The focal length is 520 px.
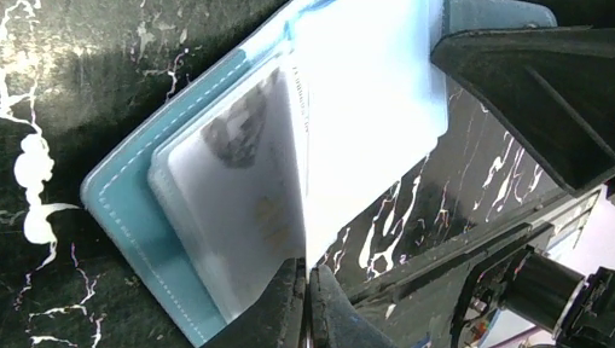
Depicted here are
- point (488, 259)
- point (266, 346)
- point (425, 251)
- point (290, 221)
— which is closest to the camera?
point (266, 346)

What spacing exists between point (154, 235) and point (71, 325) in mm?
35

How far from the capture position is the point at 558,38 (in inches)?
7.35

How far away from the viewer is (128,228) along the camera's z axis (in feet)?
0.45

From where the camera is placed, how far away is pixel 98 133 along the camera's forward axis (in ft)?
0.43

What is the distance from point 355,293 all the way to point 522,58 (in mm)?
142

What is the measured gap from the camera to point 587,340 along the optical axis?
0.42 metres

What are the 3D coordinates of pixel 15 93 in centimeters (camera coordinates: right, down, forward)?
(-6.2, -1.7, 11.2)

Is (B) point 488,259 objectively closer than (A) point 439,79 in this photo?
No

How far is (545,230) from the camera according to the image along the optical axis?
1.800ft

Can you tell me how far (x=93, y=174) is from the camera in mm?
126

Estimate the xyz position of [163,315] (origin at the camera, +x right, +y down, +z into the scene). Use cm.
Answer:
(-4.8, 4.7, 17.1)

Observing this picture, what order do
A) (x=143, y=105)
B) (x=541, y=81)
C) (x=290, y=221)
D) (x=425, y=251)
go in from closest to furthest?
(x=143, y=105), (x=290, y=221), (x=541, y=81), (x=425, y=251)

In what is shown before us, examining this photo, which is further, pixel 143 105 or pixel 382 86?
pixel 382 86

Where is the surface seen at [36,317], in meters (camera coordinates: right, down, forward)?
(-0.071, 0.038, 0.135)

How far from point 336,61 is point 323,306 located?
97mm

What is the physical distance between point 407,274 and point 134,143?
0.771 ft

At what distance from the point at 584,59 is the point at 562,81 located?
0.035 ft

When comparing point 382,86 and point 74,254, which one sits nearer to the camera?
point 74,254

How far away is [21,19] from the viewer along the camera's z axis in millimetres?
108

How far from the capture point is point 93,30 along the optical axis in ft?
0.39

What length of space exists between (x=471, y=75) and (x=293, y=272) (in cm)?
12.4

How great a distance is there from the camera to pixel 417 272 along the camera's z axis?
1.120ft
